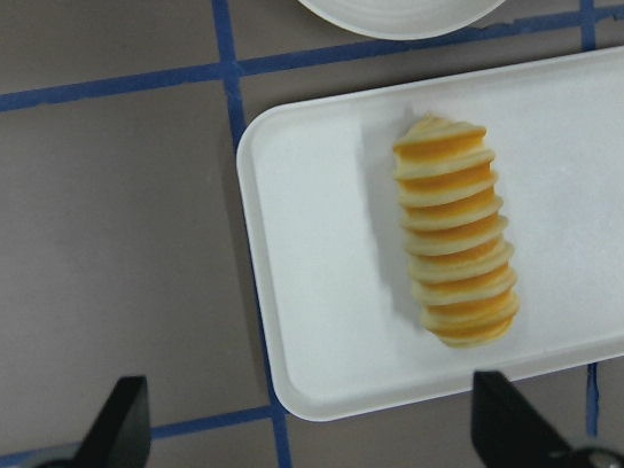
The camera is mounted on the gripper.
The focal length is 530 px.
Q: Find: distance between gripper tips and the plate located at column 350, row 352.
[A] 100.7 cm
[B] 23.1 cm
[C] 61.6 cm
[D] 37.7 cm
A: [B]
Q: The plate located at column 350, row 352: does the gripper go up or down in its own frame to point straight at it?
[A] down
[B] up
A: [A]
